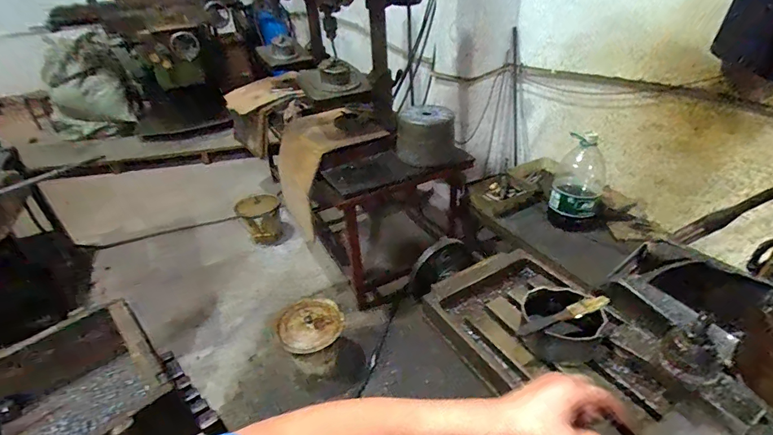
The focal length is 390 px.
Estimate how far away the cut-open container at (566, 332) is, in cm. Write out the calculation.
Opposite edges: (517, 330), (606, 330)
Real span: about 13.3 cm
Span in pixels = 606 - 517 = 89 px
Distance from the camera = focal length * real span / span in pixels = 390 * 13.3 / 89 = 58.3 cm
